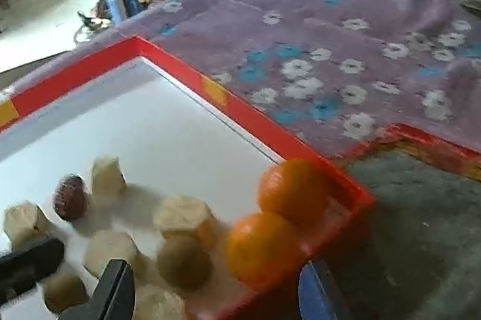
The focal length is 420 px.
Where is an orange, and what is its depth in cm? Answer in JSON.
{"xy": [264, 251], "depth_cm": 16.6}
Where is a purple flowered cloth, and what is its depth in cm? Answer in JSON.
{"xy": [343, 53], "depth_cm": 31.8}
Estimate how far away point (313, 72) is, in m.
0.305
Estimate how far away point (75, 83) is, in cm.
33.9
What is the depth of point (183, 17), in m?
0.407
